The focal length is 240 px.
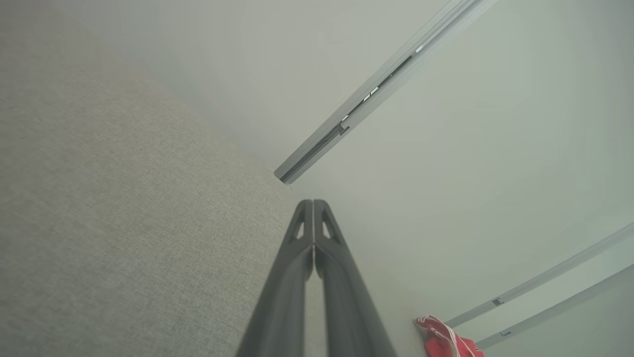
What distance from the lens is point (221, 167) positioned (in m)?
0.336

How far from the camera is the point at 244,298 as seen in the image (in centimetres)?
22.4

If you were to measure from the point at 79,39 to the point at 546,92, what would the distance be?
1027mm

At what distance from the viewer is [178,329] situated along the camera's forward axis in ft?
0.551

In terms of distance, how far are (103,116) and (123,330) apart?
208 mm

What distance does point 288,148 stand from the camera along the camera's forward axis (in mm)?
726

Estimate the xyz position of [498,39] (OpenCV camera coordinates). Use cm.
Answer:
(46.3, -38.2, 60.2)

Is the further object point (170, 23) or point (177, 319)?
point (170, 23)

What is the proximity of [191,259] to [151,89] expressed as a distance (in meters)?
0.273

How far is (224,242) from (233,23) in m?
0.565

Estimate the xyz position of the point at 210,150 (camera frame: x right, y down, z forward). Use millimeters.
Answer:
(-153, -54, 346)

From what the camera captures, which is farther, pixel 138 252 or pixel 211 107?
pixel 211 107

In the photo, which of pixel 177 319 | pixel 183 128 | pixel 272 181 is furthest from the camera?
pixel 272 181

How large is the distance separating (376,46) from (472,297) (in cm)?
109.5

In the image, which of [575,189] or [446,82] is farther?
[575,189]

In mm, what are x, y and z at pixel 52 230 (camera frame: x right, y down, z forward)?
(-170, 27, 146)

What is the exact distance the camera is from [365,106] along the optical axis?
684 mm

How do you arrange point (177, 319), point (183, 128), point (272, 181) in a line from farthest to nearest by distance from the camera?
1. point (272, 181)
2. point (183, 128)
3. point (177, 319)

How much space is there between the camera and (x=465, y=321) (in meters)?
1.074

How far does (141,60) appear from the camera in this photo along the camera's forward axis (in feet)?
1.974

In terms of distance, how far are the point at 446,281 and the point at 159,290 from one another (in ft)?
3.623

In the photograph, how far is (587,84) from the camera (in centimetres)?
64.6

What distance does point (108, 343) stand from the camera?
135 millimetres
